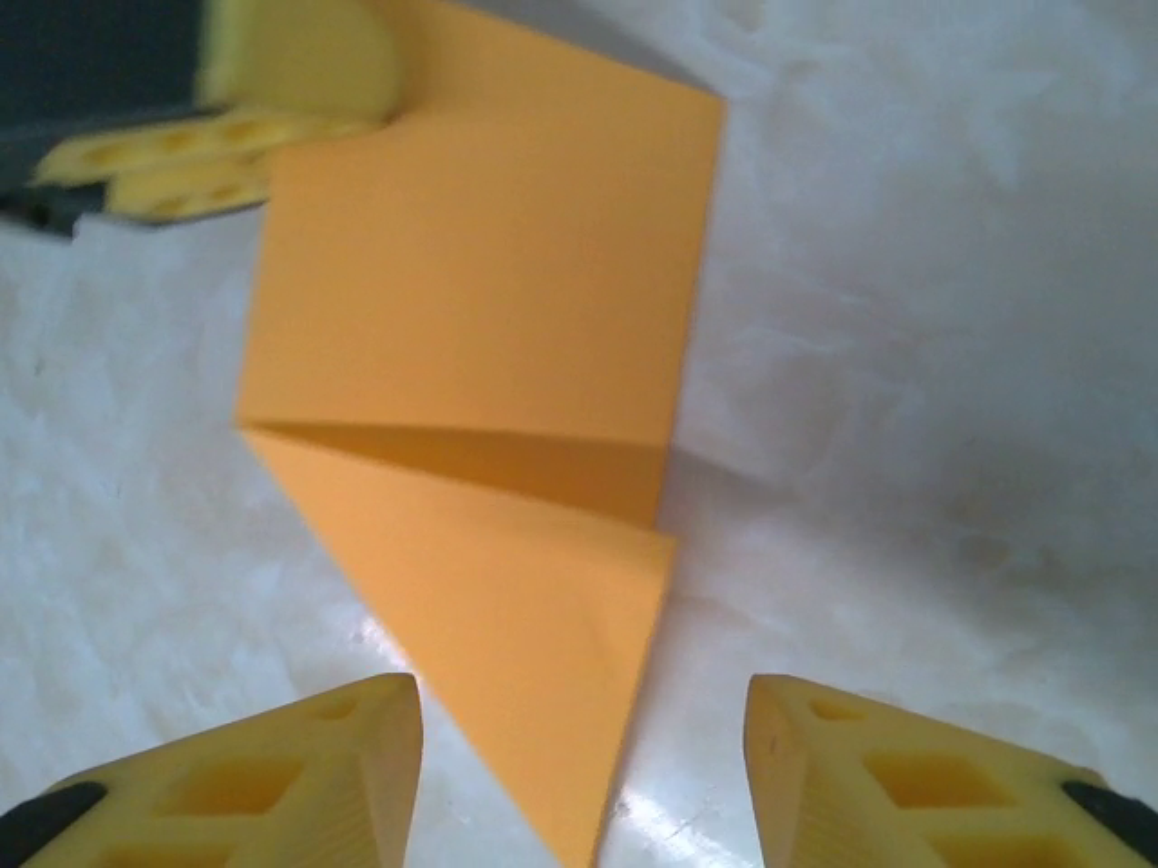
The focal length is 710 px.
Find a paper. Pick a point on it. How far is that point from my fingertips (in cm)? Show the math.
Where the fingertips would meet: pixel (584, 710), depth ≈ 9.3 cm
Paper: pixel (480, 266), depth ≈ 15.8 cm
Ahead = object depth - fingertip depth = 15.8 - 9.3 = 6.5 cm
Right of the fingertips ≈ -2.3 cm
Down from the fingertips ≈ -7.4 cm
Distance = √(ahead² + right² + down²) = √(6.5² + (-2.3)² + (-7.4)²) = 10.1 cm
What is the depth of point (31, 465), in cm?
24.8
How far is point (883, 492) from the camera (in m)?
0.157
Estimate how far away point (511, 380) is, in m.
0.160
